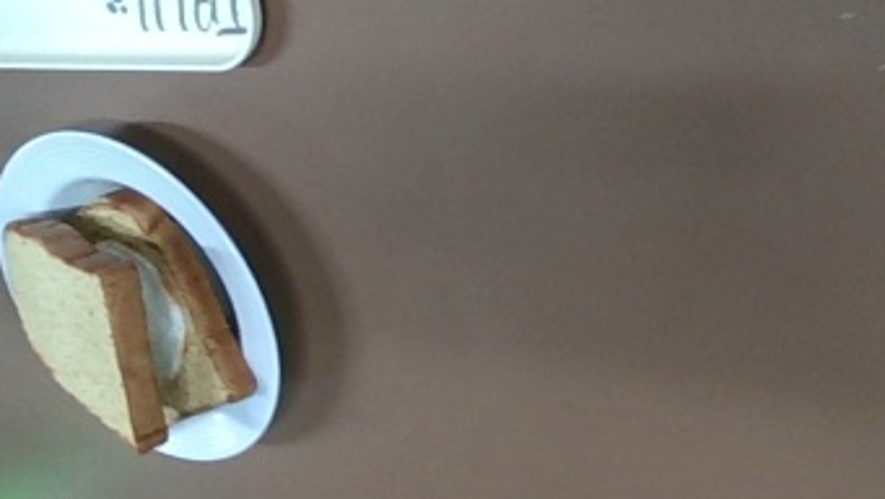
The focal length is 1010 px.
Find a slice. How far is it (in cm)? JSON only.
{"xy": [76, 292], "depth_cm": 54.9}
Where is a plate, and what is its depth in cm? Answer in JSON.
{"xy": [66, 170], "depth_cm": 57.6}
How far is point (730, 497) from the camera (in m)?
0.498
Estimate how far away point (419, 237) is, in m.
0.519
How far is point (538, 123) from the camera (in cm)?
45.9
